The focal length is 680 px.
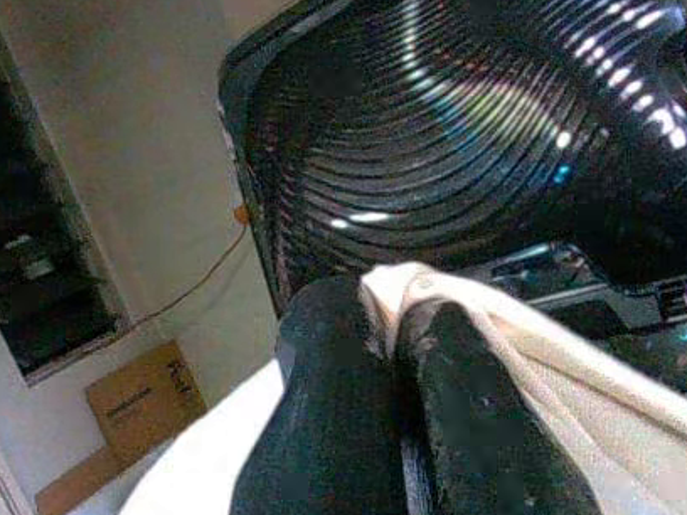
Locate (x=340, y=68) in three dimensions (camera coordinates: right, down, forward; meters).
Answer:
(-0.003, -0.187, 0.682)

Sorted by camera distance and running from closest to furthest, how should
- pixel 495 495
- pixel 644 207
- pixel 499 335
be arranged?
pixel 495 495 < pixel 499 335 < pixel 644 207

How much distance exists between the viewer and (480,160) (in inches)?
24.57

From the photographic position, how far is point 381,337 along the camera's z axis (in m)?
0.080

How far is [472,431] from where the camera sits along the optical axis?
2.56 inches

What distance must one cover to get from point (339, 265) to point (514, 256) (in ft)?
0.574

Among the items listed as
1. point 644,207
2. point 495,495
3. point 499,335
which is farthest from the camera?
point 644,207

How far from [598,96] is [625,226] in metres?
0.111

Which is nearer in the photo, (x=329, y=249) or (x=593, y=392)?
(x=593, y=392)

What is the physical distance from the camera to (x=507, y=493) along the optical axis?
5.9cm

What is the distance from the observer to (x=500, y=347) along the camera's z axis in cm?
7.9

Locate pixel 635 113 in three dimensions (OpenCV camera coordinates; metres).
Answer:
(0.240, -0.118, 0.568)

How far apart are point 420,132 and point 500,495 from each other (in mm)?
607

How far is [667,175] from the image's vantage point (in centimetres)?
55.7

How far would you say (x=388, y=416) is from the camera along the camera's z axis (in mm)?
66

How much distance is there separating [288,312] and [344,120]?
1.997 feet

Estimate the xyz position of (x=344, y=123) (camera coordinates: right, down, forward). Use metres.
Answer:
(0.001, -0.133, 0.682)

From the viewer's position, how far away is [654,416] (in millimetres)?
99

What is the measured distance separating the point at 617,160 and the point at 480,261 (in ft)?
0.477

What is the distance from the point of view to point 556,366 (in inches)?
3.86

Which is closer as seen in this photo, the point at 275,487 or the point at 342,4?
the point at 275,487

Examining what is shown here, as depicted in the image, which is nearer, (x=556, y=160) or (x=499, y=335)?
(x=499, y=335)

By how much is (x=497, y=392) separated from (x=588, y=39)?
57.9cm
